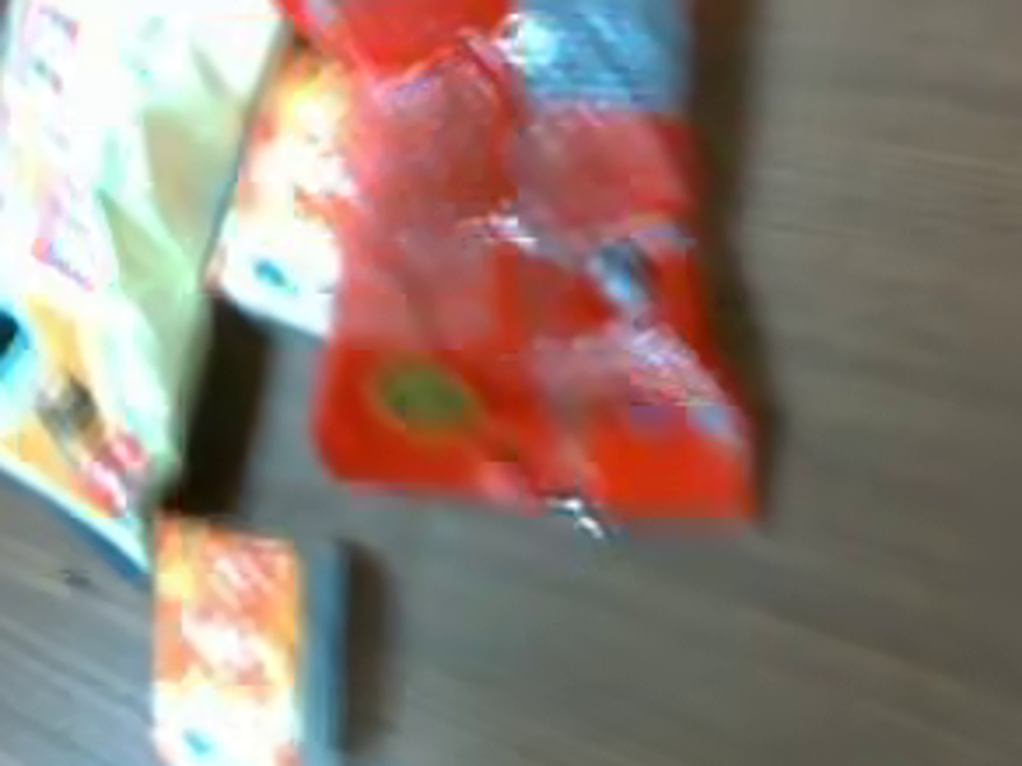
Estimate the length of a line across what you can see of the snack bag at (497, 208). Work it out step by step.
Real size ≈ 8.5 cm
Endpoints: (346, 222), (695, 191)
Size in the image = √((695 - 346)² + (222 - 191)²) = 350 px
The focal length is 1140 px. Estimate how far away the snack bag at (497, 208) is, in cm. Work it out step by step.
Distance from the camera = focal length · real size / size in the image = 1140 · 8.5 / 350 = 27.7 cm
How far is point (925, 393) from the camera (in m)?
0.274
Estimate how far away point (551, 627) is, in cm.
31.3
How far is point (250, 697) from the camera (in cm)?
31.9
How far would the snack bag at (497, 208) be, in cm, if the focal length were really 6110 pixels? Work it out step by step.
Distance from the camera = focal length · real size / size in the image = 6110 · 8.5 / 350 = 148.4 cm
